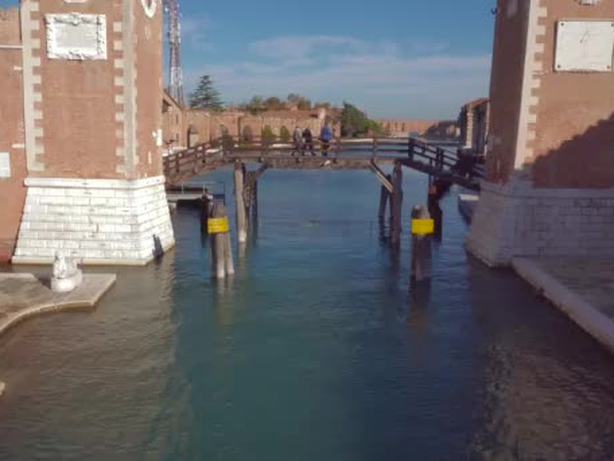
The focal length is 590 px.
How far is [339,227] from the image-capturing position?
26.6m

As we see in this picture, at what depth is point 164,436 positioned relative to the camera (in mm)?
8298

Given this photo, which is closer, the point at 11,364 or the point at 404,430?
the point at 404,430

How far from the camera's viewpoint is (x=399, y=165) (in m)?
22.7

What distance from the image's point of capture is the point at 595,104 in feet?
55.0

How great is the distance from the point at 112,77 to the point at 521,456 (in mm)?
14504

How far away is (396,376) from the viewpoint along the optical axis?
10.3 meters

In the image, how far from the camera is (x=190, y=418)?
880cm

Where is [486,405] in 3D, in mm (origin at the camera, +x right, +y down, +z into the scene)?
(2820, 2734, 9140)

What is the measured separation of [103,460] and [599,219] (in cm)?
1514

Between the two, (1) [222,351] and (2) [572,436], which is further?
(1) [222,351]

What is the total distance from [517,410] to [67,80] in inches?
580

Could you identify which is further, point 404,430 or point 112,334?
point 112,334

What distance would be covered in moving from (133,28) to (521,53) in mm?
11206

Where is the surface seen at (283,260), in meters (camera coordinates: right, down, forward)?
(-0.78, 1.01, 19.55)

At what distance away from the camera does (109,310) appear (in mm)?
13546

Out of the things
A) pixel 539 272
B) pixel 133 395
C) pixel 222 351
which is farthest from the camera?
pixel 539 272

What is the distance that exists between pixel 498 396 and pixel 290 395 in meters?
3.37

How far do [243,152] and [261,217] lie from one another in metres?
4.29

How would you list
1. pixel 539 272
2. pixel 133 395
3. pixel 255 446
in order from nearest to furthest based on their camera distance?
pixel 255 446 < pixel 133 395 < pixel 539 272

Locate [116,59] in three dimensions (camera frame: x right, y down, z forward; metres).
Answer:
(-5.42, -4.85, 16.83)

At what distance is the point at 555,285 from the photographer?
46.7ft

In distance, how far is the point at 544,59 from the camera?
656 inches
